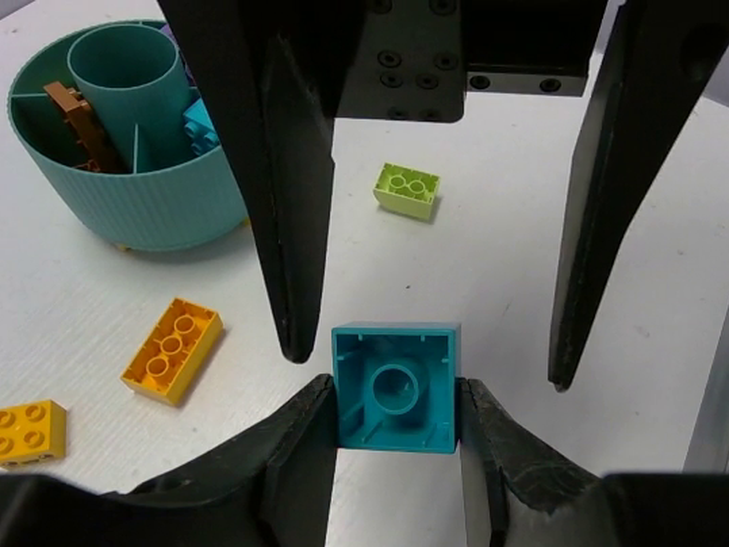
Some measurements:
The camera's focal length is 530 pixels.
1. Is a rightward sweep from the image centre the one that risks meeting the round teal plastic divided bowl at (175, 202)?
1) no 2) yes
1)
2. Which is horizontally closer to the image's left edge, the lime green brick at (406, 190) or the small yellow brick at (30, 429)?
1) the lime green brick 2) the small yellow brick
2)
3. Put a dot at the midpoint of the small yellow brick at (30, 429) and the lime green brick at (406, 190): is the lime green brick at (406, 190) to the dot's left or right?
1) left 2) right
2)
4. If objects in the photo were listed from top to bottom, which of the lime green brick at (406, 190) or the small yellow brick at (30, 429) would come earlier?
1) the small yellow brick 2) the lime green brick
2)
